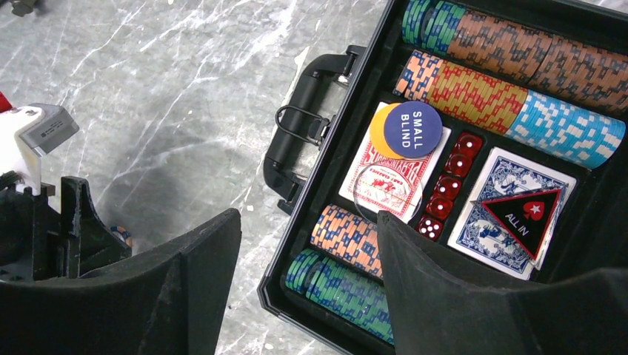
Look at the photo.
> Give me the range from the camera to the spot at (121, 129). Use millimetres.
377 millimetres.
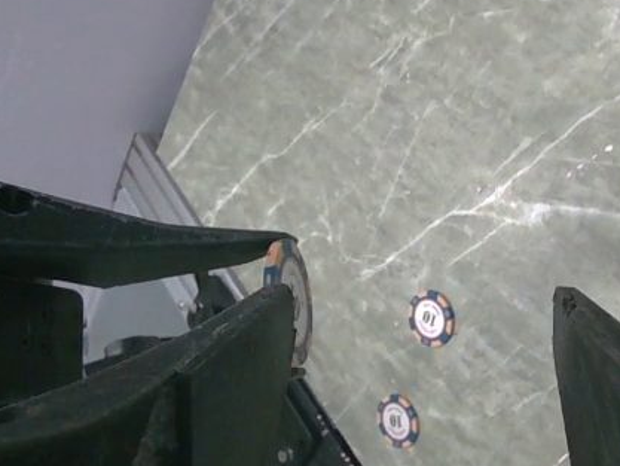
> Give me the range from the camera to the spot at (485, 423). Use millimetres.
426 millimetres.
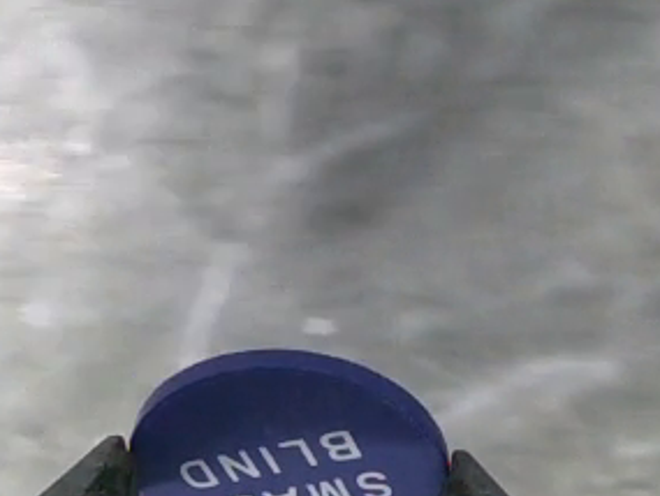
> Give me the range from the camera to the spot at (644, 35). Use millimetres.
184 millimetres.
